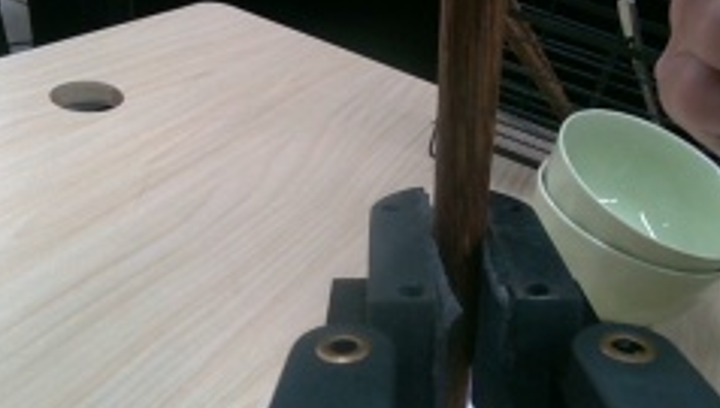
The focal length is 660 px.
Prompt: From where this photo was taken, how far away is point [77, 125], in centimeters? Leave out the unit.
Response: 44.6

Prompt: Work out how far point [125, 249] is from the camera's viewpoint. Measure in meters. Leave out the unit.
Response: 0.355

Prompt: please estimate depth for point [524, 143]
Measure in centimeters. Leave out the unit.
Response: 53.1

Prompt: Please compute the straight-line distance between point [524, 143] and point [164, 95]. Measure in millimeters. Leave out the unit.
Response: 287

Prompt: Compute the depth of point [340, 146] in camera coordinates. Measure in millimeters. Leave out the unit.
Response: 493

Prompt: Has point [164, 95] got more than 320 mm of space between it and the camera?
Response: Yes.

